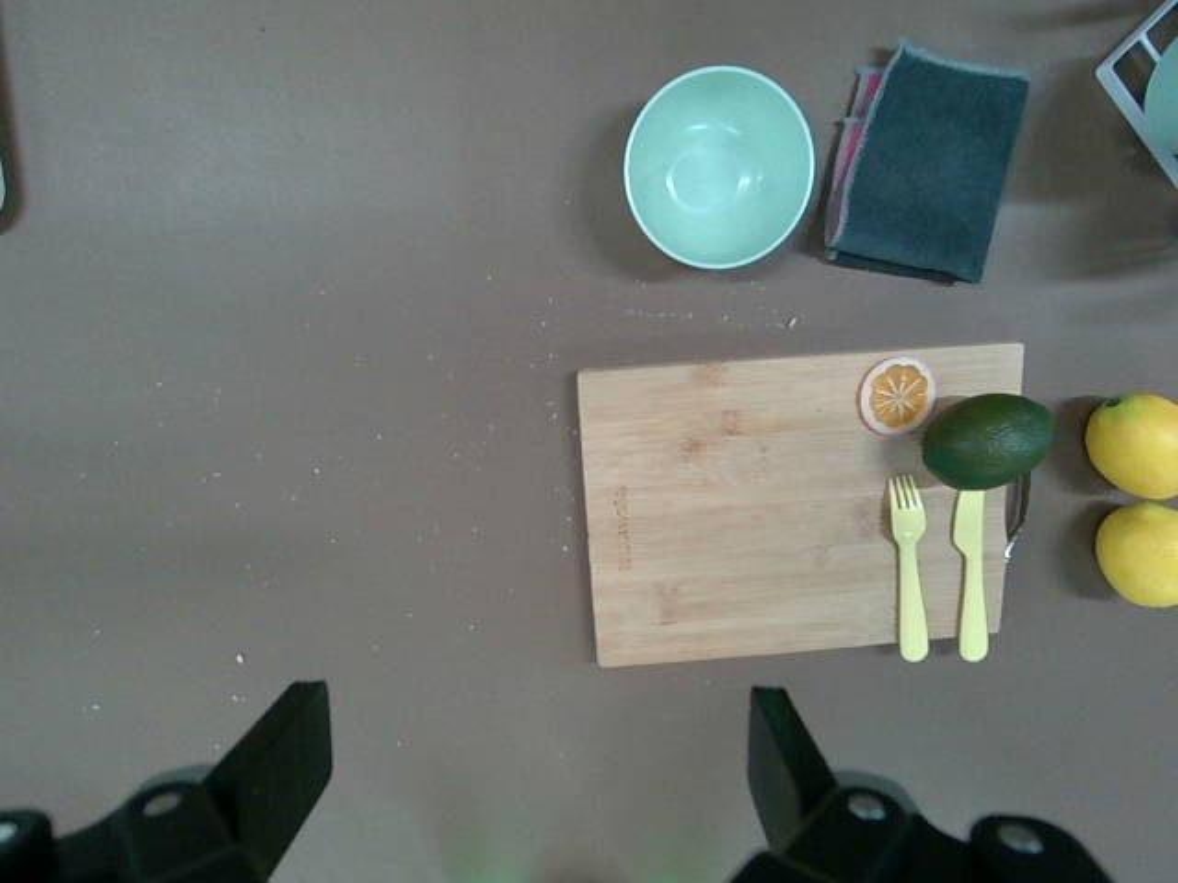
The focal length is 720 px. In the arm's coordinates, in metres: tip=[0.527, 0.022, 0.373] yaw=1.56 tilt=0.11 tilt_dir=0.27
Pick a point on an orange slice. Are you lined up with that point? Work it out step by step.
Orange slice: pixel (897, 390)
Going straight down, the gripper lands at: (558, 415)
Error right in the picture ≈ 0.246 m
Error up in the picture ≈ 0.018 m
Picture right, in the arm's axes = (cos(yaw), sin(yaw)) = (cos(1.56), sin(1.56)) = (0.011, 1.000)
Picture up, in the arm's axes = (-sin(yaw), cos(yaw)) = (-1.000, 0.011)
Move = error right × picture right + error up × picture up = 0.246 × (0.011, 1.000) + 0.018 × (-1.000, 0.011) = (-0.015, 0.246) m
Target = tip + move = (0.527, 0.022) + (-0.015, 0.246) = (0.512, 0.268) m
Length of the move = √((-0.015)² + 0.246²) = 0.246 m
Lined up (within 0.02 m)? 0.246 ≥ 0.02, so no
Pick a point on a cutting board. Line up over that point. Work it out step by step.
Cutting board: pixel (739, 473)
Going straight down, the gripper lands at: (558, 415)
Error right in the picture ≈ 0.133 m
Error up in the picture ≈ -0.044 m
Picture right, in the arm's axes = (cos(yaw), sin(yaw)) = (cos(1.56), sin(1.56)) = (0.011, 1.000)
Picture up, in the arm's axes = (-sin(yaw), cos(yaw)) = (-1.000, 0.011)
Move = error right × picture right + error up × picture up = 0.133 × (0.011, 1.000) + (-0.044) × (-1.000, 0.011) = (0.045, 0.133) m
Target = tip + move = (0.527, 0.022) + (0.045, 0.133) = (0.572, 0.155) m
Length of the move = √(0.045² + 0.133²) = 0.140 m
Already lined up (within 0.02 m)? 0.140 ≥ 0.02, so no
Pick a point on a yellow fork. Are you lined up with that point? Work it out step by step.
Yellow fork: pixel (902, 488)
Going straight down, the gripper lands at: (558, 415)
Error right in the picture ≈ 0.257 m
Error up in the picture ≈ -0.056 m
Picture right, in the arm's axes = (cos(yaw), sin(yaw)) = (cos(1.56), sin(1.56)) = (0.011, 1.000)
Picture up, in the arm's axes = (-sin(yaw), cos(yaw)) = (-1.000, 0.011)
Move = error right × picture right + error up × picture up = 0.257 × (0.011, 1.000) + (-0.056) × (-1.000, 0.011) = (0.059, 0.256) m
Target = tip + move = (0.527, 0.022) + (0.059, 0.256) = (0.586, 0.278) m
Length of the move = √(0.059² + 0.256²) = 0.263 m
Lined up (within 0.02 m)? 0.263 ≥ 0.02, so no
